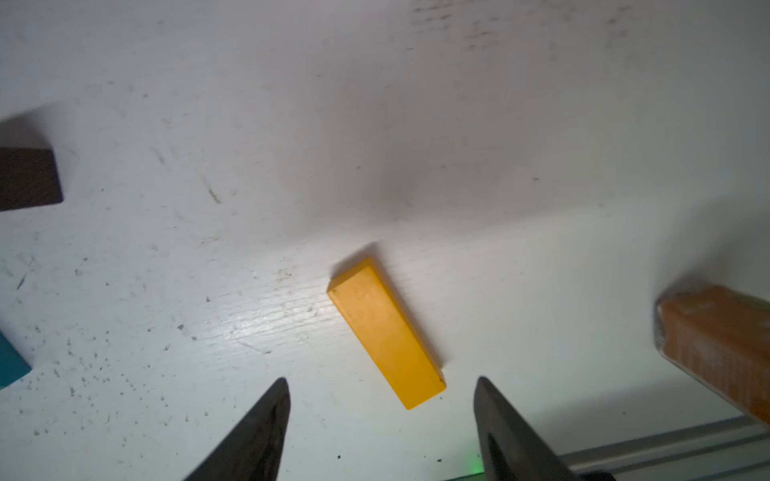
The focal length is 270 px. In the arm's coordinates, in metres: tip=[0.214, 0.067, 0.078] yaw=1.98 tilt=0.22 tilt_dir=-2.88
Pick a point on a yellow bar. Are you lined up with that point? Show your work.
Yellow bar: at (362, 296)
Going straight down, the gripper lands at: (381, 307)
Gap right in the image: about -0.011 m
Gap up in the image: about 0.007 m
Image right, in the arm's axes = (cos(yaw), sin(yaw)) = (cos(1.98), sin(1.98)) = (-0.398, 0.917)
Image up, in the arm's axes = (-sin(yaw), cos(yaw)) = (-0.917, -0.398)
Move = gap right * image right + gap up * image up = -0.011 * (-0.398, 0.917) + 0.007 * (-0.917, -0.398) = (-0.002, -0.013) m
New position = tip + move = (0.214, 0.067) + (-0.002, -0.013) = (0.212, 0.054) m
Length of the move = sqrt((-0.002)^2 + (-0.013)^2) = 0.013 m
Lined up (within 0.02 m)? 0.013 < 0.02, so yes
